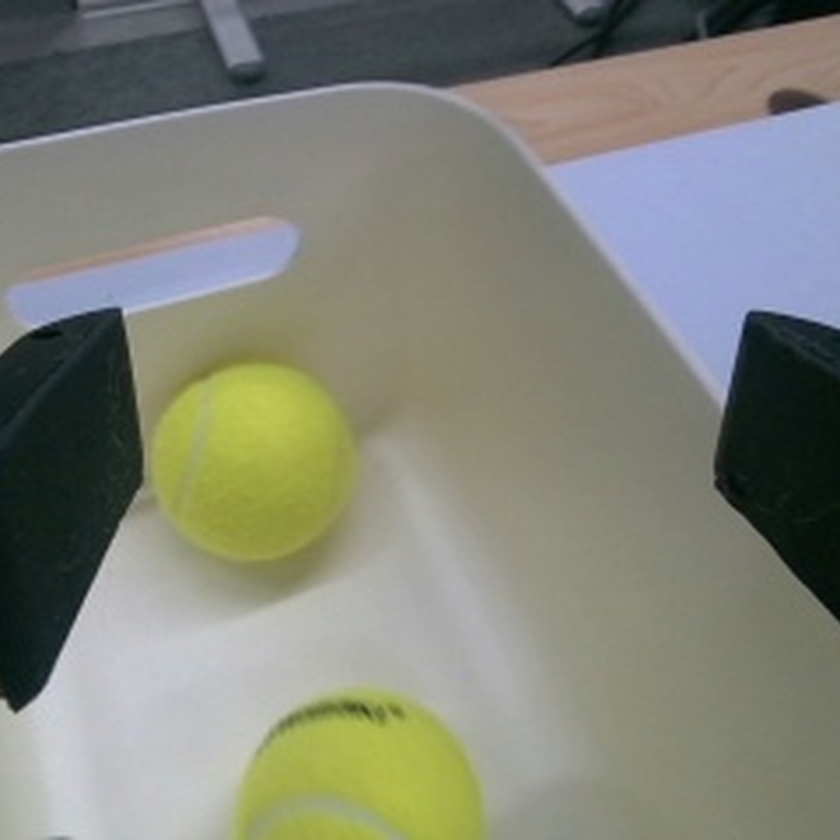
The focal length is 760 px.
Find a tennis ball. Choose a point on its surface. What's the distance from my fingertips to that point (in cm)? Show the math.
Where the fingertips would meet: pixel (414, 387), depth ≈ 10.8 cm
Tennis ball: pixel (253, 449), depth ≈ 22.8 cm
Forward = object depth - fingertip depth = 22.8 - 10.8 = 12.0 cm
Right of the fingertips ≈ -4.3 cm
Down from the fingertips ≈ 1.4 cm
Straight-line distance = √(forward² + right² + down²) = √(12.0² + (-4.3)² + 1.4²) = 12.8 cm
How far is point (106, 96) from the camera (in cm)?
144.5
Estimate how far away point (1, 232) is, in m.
0.19
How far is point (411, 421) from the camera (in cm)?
29.2
